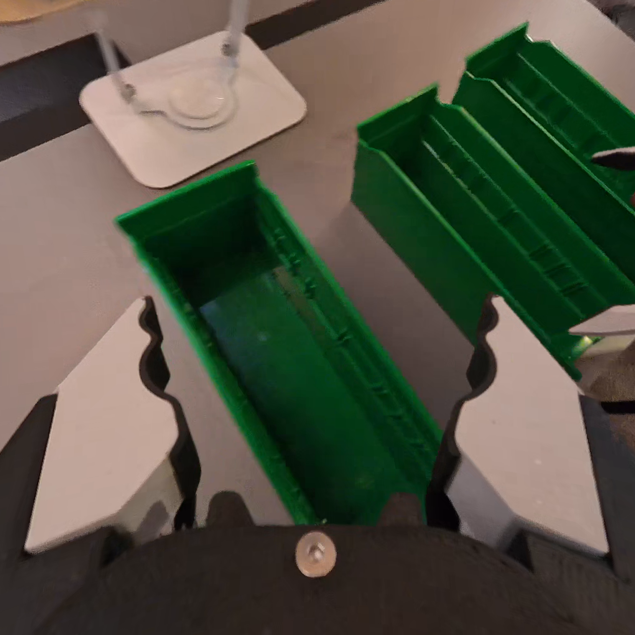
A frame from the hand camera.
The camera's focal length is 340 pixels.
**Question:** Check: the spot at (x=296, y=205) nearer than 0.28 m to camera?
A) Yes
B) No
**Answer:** B

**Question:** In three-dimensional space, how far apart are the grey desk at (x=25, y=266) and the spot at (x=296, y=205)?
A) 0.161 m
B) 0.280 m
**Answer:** B

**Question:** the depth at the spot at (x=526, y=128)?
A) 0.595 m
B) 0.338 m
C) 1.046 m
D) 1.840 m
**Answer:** B

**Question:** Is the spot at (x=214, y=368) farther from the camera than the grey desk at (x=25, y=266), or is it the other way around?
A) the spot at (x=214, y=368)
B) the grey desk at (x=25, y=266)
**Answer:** B

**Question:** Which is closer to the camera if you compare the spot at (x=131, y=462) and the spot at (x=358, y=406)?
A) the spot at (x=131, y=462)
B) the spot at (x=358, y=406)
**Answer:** A

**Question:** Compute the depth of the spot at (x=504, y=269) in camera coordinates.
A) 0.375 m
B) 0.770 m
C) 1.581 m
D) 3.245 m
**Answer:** A

